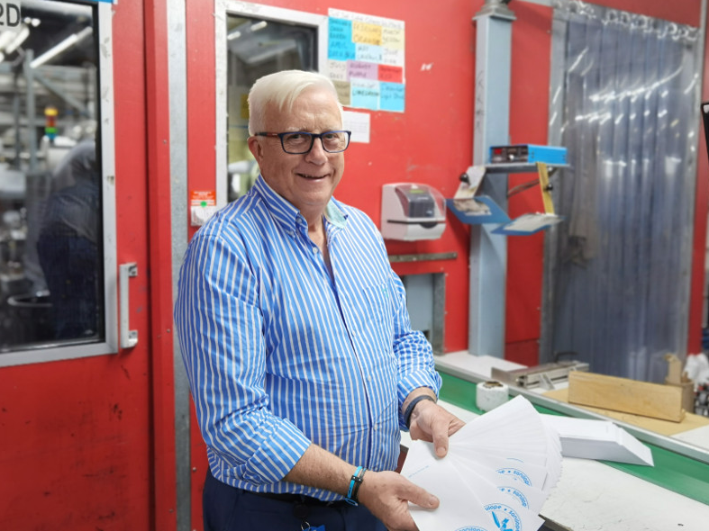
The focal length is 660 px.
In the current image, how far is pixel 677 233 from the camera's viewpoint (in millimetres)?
3633

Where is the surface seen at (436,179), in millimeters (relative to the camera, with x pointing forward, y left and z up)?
(2785, -347, 362)

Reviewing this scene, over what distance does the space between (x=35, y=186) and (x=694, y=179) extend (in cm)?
496

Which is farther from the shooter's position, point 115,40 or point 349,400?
point 115,40

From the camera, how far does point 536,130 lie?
3.04 metres

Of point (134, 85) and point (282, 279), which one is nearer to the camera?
point (282, 279)

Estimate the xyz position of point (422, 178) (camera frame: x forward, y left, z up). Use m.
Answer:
(2.75, -0.29, 0.36)

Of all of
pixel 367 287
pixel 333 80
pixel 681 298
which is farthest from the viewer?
pixel 681 298

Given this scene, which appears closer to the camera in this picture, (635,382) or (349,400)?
(349,400)

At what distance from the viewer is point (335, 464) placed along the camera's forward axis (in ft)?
3.96

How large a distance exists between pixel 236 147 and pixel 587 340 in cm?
198

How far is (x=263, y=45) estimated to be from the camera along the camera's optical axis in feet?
9.97

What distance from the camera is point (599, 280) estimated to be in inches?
130

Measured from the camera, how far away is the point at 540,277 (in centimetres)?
315

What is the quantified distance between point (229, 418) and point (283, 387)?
0.15 meters

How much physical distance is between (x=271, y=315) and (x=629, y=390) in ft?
4.24

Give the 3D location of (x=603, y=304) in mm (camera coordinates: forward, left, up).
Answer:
(3335, -1276, -201)

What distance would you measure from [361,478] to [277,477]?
0.49ft

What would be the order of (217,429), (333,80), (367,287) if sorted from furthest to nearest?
(333,80) → (367,287) → (217,429)

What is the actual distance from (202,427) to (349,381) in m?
0.30

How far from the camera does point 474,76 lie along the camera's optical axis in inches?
112

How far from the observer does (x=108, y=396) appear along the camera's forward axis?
2.18m

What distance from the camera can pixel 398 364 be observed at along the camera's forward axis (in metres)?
1.58
